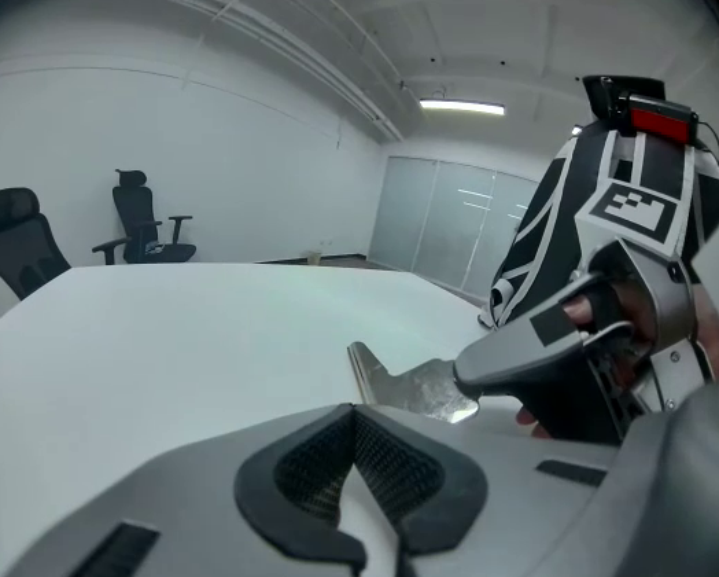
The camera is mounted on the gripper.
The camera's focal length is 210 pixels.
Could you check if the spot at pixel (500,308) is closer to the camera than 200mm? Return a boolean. false
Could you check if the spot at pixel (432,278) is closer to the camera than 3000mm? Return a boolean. false
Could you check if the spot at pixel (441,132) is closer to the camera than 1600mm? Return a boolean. false
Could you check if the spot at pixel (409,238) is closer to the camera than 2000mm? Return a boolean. false
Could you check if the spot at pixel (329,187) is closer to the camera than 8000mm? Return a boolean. true
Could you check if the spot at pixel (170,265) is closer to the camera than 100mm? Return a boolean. false
